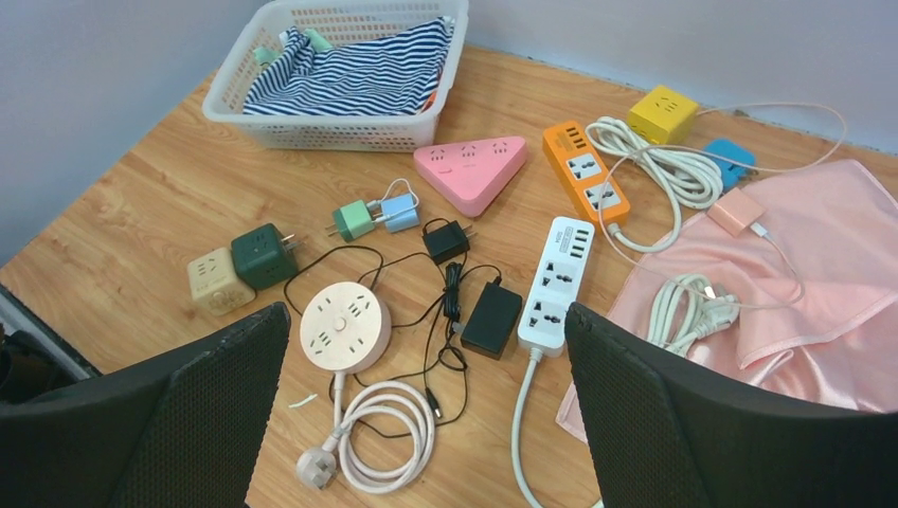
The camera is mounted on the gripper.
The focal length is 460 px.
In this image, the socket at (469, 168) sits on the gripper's right.
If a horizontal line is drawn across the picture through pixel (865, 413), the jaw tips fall above it.
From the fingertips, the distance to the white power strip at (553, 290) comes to 0.365 m.
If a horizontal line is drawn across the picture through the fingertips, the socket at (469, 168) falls above it.
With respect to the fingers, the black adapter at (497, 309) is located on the right.
